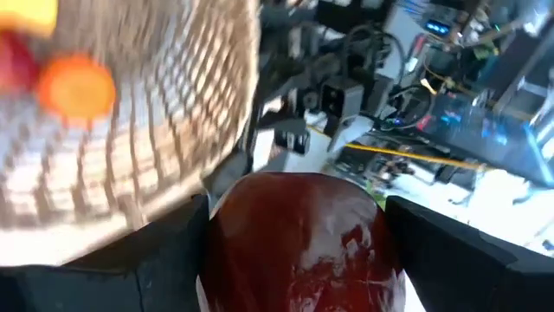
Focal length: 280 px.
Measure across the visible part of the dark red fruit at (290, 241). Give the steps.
Physical size ≈ 6.2 cm
Edges: (207, 241), (392, 241)
Size in the image = 392 - 207 = 185 px
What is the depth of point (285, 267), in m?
0.079
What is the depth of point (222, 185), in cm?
58.4
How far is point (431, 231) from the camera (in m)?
0.079
